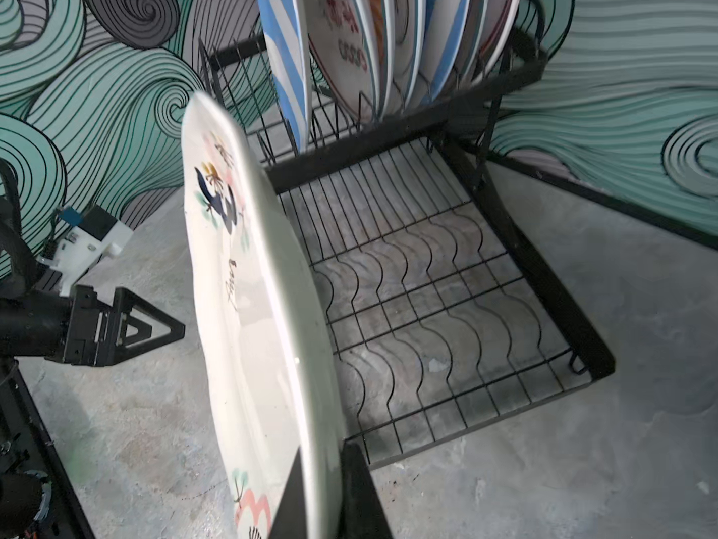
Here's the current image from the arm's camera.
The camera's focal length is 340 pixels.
* **farther object (the surface at (120, 241) | the surface at (431, 35)):** surface at (120, 241)
* **spatial distance the surface at (603, 442) to the surface at (106, 26) (mm):** 811
* **direct distance the surface at (120, 241)–the surface at (431, 35) (mm):** 341
* **the surface at (508, 173) distance from viewpoint (mm):** 543
* **line length the surface at (517, 75) to the surface at (147, 349) (mm):** 393
* **the surface at (517, 75) distance to camera (mm):** 279
* **the surface at (106, 26) depth estimate (mm):** 476
* **sensor-to-surface at (603, 442) distance (mm):** 366
